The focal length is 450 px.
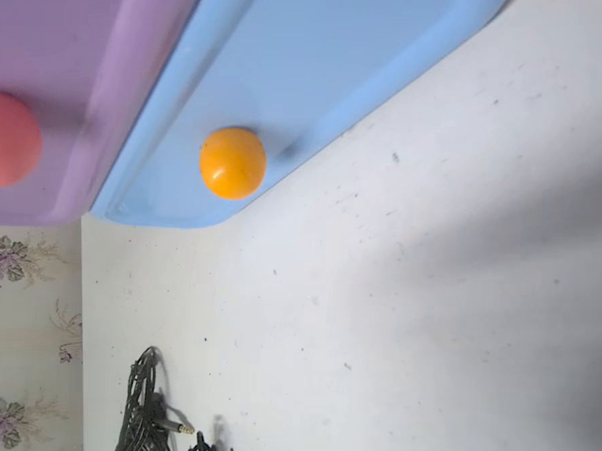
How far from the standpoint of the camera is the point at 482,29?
0.127 meters

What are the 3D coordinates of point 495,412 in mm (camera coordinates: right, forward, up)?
(52, 121, -47)

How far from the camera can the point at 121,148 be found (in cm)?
16.2

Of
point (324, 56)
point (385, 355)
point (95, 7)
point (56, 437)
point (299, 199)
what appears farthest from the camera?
point (56, 437)

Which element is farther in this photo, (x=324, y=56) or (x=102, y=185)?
(x=102, y=185)

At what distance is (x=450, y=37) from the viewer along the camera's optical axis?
125 mm

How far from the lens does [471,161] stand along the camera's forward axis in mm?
131

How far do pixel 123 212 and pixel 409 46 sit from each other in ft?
0.484

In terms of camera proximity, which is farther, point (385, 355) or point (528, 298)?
point (385, 355)

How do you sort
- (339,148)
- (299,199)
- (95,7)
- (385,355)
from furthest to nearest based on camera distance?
(299,199) > (339,148) > (385,355) > (95,7)

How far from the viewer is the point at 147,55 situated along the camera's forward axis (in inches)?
4.54

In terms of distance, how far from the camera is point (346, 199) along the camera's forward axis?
0.576 ft

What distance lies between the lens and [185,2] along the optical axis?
103mm

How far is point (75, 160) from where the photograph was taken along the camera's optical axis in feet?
0.526

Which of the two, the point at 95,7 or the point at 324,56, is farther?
the point at 324,56

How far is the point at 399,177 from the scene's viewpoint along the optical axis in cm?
15.3

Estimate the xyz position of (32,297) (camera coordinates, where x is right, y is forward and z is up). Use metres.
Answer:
(-0.429, 0.704, -0.108)

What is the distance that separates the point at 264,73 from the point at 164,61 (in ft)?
0.091

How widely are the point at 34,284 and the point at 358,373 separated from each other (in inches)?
27.87

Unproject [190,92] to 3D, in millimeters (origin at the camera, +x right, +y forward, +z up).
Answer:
(-32, 133, 36)

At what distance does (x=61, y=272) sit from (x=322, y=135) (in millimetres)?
706

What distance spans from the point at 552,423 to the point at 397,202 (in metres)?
0.074

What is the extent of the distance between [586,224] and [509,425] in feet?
0.168
